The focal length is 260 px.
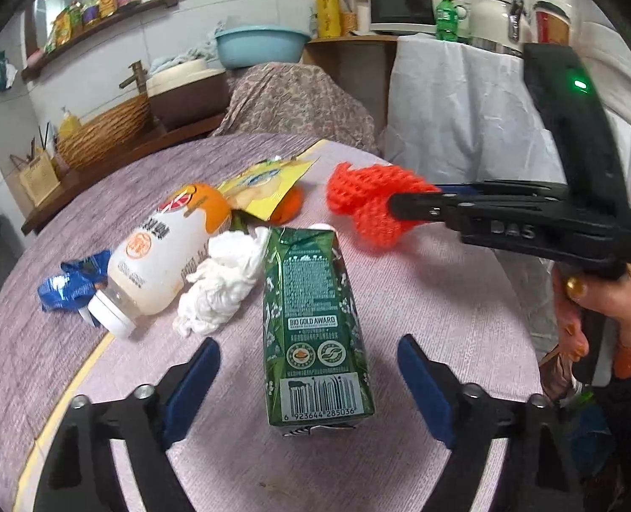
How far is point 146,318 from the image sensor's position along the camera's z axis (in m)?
0.173

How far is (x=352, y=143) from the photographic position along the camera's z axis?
0.898 metres

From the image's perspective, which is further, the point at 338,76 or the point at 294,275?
the point at 338,76

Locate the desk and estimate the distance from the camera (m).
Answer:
(413, 290), 0.183 m

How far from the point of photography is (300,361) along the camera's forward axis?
0.330 feet

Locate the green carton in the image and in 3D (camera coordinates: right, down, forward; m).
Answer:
(314,323), at (0.000, 0.030, 0.113)

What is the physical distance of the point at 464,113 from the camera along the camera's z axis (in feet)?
1.552

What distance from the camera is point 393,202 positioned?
0.164 metres

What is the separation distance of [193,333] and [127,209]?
0.834 ft

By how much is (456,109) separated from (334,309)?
24.48 inches

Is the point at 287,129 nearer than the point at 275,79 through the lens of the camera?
No

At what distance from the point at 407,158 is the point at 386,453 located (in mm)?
725

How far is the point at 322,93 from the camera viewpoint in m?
0.723

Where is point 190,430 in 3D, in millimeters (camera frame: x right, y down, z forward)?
(-75, 104, 116)

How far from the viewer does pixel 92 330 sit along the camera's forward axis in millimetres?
162

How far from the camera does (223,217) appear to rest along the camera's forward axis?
0.201 meters

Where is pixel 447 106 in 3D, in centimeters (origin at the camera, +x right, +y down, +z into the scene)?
(32.3, -36.9, 49.7)

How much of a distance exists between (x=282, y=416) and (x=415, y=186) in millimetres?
166

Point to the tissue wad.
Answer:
(220, 281)

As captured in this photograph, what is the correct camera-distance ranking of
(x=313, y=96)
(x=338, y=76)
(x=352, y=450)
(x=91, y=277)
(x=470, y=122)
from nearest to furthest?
(x=352, y=450) < (x=91, y=277) < (x=470, y=122) < (x=313, y=96) < (x=338, y=76)
